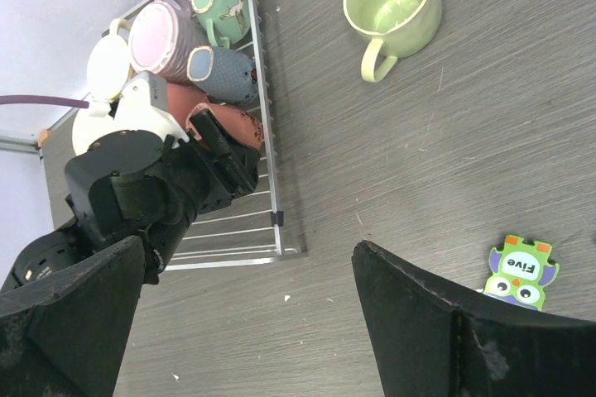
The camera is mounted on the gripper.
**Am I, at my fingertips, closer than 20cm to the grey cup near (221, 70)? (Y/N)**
N.

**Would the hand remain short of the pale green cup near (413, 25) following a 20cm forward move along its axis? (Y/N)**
Y.

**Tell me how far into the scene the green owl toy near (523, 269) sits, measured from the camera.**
~34.2cm.

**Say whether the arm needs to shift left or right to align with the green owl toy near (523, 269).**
Right.

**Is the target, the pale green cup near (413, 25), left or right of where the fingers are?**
Right.

